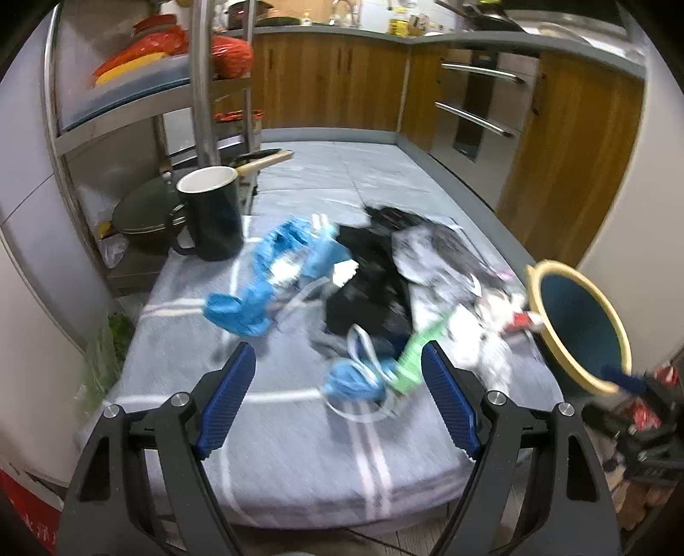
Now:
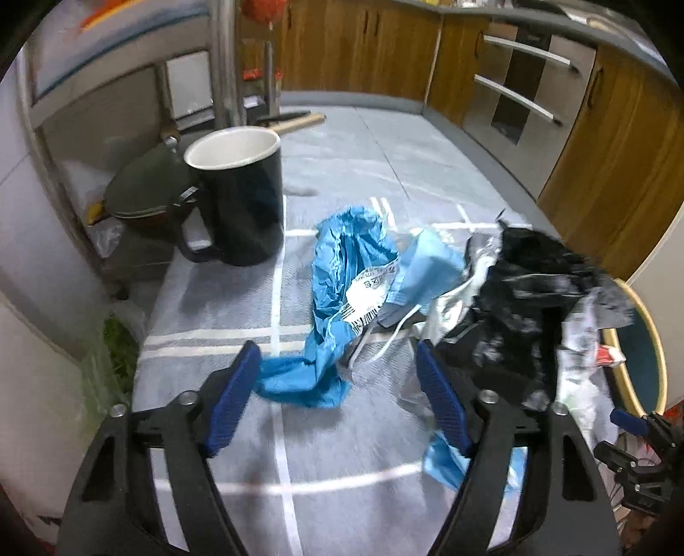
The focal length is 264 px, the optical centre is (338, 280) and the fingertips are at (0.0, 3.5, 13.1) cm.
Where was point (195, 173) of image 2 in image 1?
[183, 195]
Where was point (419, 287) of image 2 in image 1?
[326, 265]
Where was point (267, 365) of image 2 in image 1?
[212, 298]
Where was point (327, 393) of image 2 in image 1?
[254, 326]
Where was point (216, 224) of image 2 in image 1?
[196, 231]
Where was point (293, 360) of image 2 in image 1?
[229, 297]
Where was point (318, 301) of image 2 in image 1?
[257, 275]
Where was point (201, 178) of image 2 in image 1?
[187, 198]
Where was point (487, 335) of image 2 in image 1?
[356, 281]
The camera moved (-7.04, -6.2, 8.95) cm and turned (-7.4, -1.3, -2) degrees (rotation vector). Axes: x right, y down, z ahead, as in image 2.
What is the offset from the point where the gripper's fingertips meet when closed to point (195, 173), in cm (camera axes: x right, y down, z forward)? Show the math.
Same point in image 1: (183, 195)
Lens distortion: too large to triangulate
Depth ~ 16.4 cm
Right of the camera ~ -10.7 cm
Down from the camera ~ -8.0 cm
Offset = (right, down, depth) - fingertips = (-10.7, -8.0, 16.4) - (0.0, 3.5, 13.1) = (-10.7, -11.5, 3.3) cm
Between the fingers? no
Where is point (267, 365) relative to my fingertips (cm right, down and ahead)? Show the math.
Same point in image 1: (212, 298)
Lens distortion: small
Corrected for the turn = (212, 298) rotated by (7.4, 1.3, 2) degrees = (219, 260)
Disparity in y = 260 - 365 = -105 px
Pixels from centre = 260 - 280 = -20 px
Depth = (focal length * move down - pixels from centre * move ahead) / disparity = (264 * (-6.2) - (-20) * 8.95) / (-105) = (-1636.8 - (-179)) / (-105) = -1457.8 / (-105) = 13.9 cm
Right of the camera ~ -4.0 cm
Down from the camera ~ 4.8 cm
Offset = (right, down, depth) - fingertips = (-4.0, 4.8, 13.9) - (0.0, 3.5, 13.1) = (-4.0, 1.3, 0.8) cm
Between the fingers? maybe
